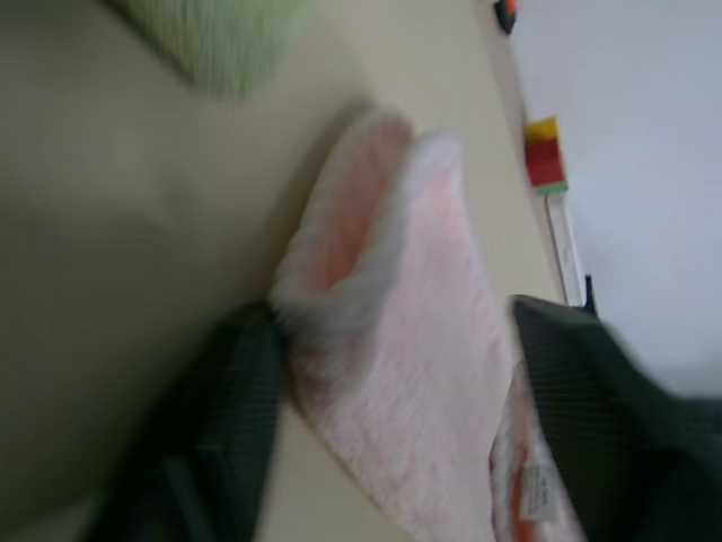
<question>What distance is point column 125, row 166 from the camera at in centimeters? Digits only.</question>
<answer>6.9</answer>
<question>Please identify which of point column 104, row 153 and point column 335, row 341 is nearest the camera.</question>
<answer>point column 104, row 153</answer>
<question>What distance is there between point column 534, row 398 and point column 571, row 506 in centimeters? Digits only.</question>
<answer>2.0</answer>
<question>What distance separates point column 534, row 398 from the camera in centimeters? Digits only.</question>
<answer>8.9</answer>
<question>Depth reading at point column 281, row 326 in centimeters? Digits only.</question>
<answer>8.7</answer>
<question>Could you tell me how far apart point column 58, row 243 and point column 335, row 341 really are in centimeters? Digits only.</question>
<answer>5.0</answer>
